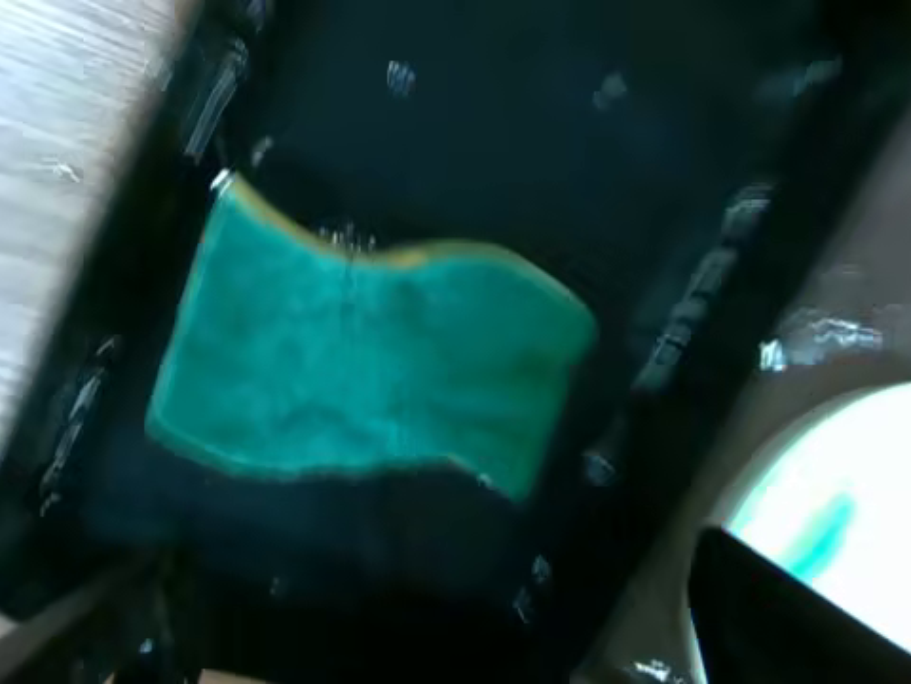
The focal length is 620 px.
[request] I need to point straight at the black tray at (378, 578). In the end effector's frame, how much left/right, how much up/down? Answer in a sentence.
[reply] It's 0.025 m left and 0.102 m down in the gripper's frame.
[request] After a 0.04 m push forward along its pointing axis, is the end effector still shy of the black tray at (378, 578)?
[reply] Yes
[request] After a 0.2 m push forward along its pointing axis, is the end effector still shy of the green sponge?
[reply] No
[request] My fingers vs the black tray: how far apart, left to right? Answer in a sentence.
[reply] Measured sideways from the fingers, the position of the black tray is 0.025 m left.
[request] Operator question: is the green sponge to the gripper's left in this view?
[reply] Yes
